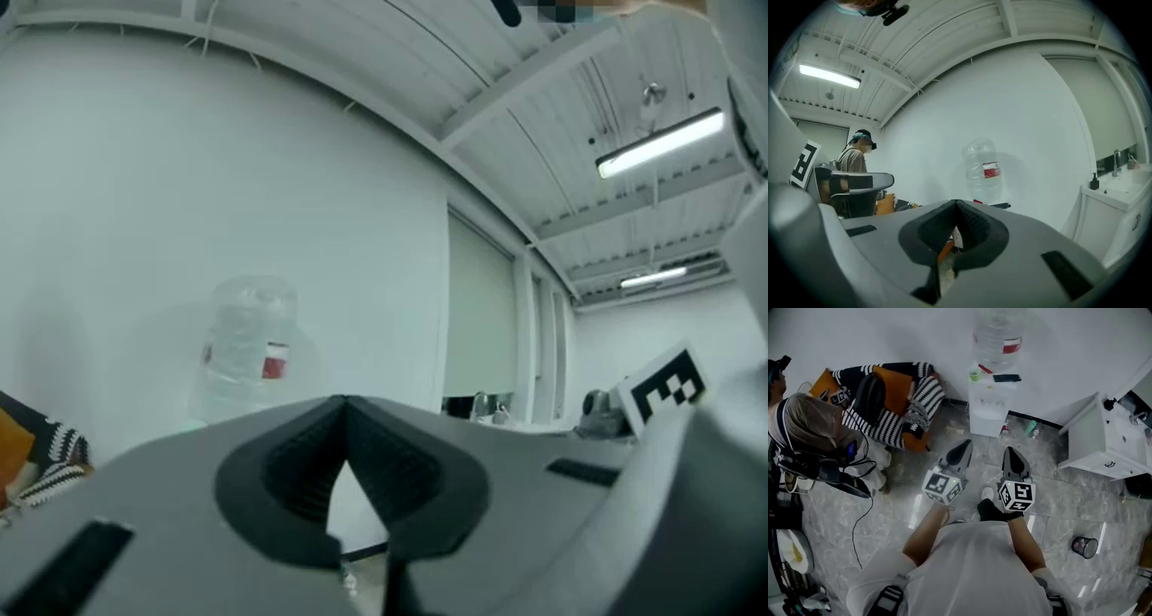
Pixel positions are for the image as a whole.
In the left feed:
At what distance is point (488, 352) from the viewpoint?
2094 millimetres

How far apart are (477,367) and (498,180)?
1.767 m

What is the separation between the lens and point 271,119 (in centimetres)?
86.8

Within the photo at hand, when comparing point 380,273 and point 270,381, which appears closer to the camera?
point 270,381

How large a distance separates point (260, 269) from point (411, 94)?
5.151ft

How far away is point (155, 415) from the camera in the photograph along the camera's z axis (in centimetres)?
51.2

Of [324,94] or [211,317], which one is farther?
[324,94]

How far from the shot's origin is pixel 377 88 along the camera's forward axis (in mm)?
1126

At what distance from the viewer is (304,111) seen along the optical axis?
99.6cm

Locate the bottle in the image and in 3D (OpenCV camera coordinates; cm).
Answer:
(248, 345), at (-34.4, 10.1, 51.6)

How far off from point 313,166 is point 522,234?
8.649ft

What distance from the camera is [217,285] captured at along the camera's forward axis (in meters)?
0.696

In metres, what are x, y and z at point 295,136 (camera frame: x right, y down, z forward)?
(-0.445, -0.911, 0.949)

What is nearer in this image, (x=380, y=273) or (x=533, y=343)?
(x=380, y=273)

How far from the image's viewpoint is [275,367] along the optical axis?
57.0 cm

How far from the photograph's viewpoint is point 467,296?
1.955 meters

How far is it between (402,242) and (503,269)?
1843 millimetres

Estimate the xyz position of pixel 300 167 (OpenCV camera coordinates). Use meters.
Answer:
(-0.400, -0.693, 0.949)
